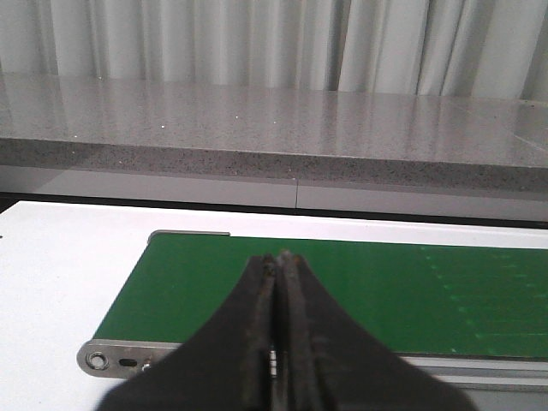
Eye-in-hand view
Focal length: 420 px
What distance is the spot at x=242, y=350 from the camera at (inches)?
3
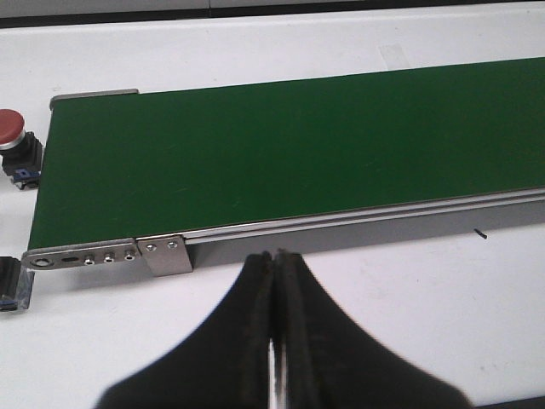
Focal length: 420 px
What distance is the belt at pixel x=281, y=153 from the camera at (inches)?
14
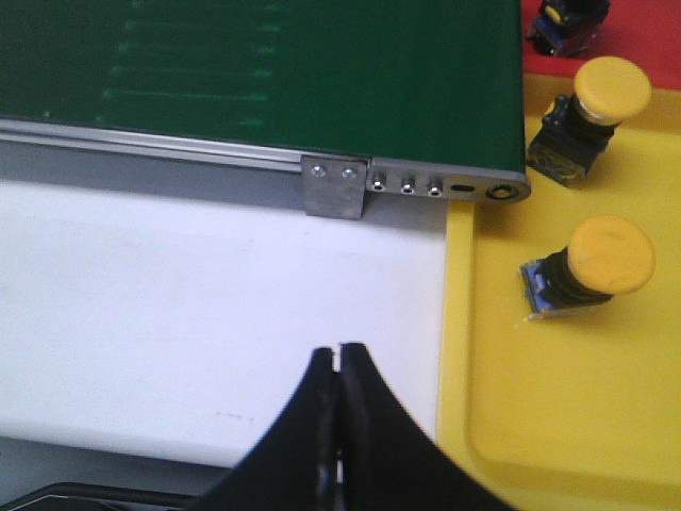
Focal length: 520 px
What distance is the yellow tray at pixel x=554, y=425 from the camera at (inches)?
11
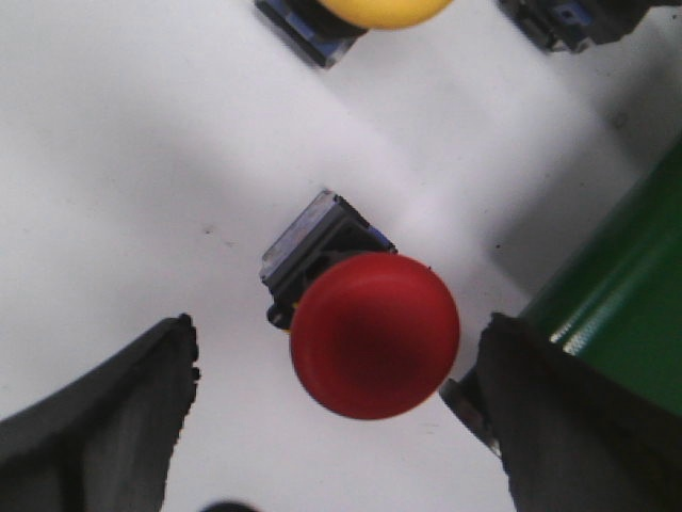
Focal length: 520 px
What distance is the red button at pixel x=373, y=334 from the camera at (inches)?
4
